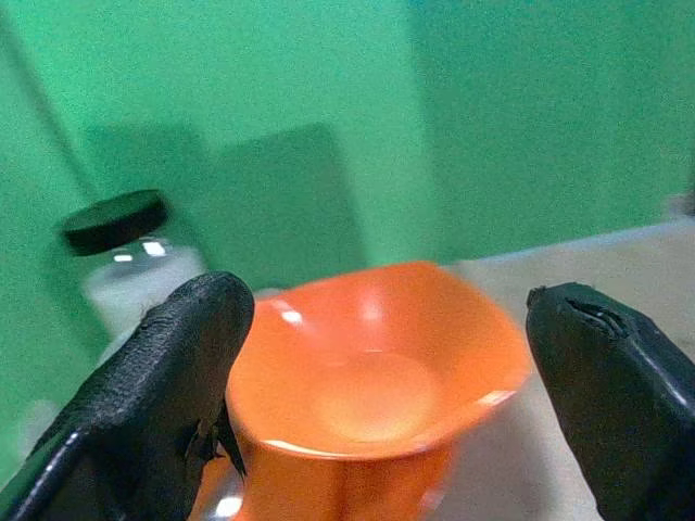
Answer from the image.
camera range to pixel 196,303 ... 0.080 meters.
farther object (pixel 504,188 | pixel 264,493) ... Pixel 504,188.
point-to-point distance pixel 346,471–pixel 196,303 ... 0.220 meters.
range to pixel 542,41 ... 0.358 meters.
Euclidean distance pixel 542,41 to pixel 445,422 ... 0.316 meters.
